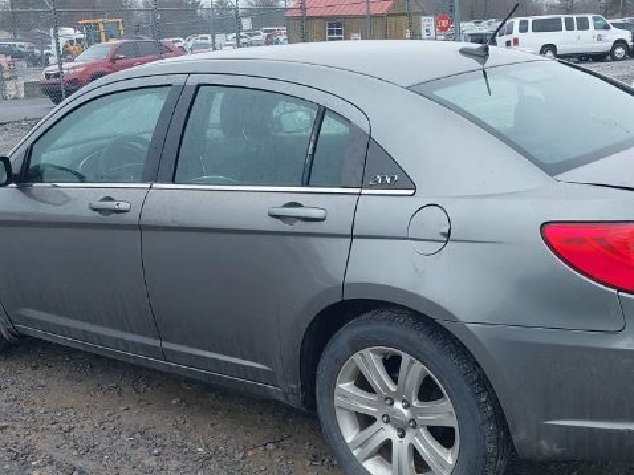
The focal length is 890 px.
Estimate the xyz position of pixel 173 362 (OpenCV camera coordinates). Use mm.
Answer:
(-610, 534, 3782)

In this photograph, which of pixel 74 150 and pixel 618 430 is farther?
pixel 74 150

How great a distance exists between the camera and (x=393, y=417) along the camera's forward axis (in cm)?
303

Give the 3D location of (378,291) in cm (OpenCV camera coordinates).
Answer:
(20, 18, 291)

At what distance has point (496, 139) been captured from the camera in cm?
294

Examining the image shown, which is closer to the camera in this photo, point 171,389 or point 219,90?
point 219,90

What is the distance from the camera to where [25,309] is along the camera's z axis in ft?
14.5

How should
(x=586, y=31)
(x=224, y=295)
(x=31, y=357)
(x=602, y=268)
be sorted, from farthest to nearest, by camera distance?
(x=586, y=31)
(x=31, y=357)
(x=224, y=295)
(x=602, y=268)

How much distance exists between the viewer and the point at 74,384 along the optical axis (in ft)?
15.0

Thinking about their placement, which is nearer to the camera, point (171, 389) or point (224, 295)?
point (224, 295)

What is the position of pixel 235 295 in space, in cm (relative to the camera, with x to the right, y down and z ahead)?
(-31, 22, 340)

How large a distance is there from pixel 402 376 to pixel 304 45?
162 centimetres

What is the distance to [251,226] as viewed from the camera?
3.31 metres

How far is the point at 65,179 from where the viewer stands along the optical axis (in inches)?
164

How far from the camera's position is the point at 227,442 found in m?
3.78

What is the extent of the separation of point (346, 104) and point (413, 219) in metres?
0.58

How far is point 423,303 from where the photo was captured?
2.81 metres

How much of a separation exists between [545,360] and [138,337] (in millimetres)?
1926

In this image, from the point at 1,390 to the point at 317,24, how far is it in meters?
23.7

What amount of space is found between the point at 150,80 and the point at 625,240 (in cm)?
223

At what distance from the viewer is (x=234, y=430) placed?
390cm

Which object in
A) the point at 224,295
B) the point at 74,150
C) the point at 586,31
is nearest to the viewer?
the point at 224,295

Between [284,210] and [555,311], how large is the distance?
108cm
